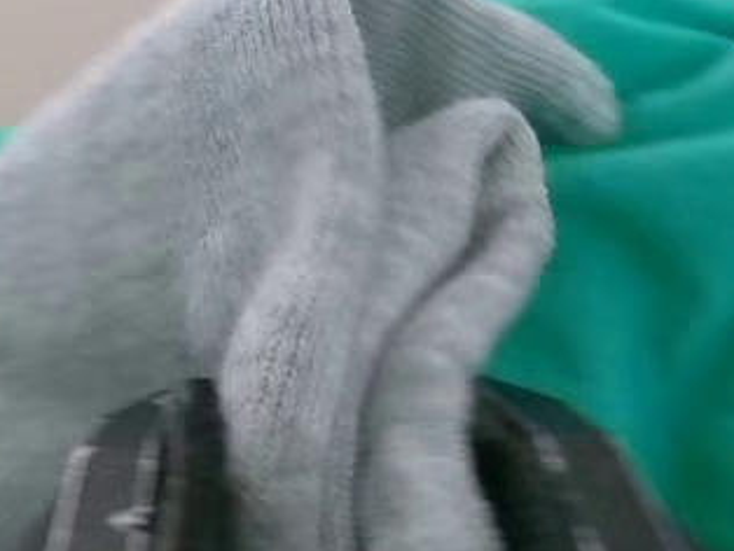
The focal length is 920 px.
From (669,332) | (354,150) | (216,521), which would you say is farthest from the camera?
(669,332)

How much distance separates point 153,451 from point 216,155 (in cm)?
3.7

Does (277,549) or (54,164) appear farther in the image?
(54,164)

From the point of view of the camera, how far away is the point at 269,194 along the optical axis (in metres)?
0.095

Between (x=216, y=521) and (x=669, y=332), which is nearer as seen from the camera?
(x=216, y=521)

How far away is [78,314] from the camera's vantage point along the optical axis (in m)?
0.104

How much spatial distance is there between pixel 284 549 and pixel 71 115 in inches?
2.35

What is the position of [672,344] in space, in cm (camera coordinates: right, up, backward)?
(3.5, -0.8, -11.1)

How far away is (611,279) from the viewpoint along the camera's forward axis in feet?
0.371

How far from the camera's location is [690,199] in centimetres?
11.1

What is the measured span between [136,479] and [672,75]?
0.298 feet

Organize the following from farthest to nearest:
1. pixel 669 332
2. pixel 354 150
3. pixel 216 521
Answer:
pixel 669 332
pixel 354 150
pixel 216 521

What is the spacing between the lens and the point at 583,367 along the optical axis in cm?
10.9

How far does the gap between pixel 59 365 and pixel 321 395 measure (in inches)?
1.61

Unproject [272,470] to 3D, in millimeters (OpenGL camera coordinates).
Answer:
(-8, -16, -76)

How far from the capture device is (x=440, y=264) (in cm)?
9.4

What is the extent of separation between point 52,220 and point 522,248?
2.11 inches

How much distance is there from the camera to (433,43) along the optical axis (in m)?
0.107

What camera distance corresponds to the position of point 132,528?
65 millimetres

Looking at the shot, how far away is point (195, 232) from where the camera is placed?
0.100 m

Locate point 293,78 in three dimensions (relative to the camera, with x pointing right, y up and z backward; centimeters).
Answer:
(-0.8, 2.0, -9.5)

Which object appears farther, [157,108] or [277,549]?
[157,108]
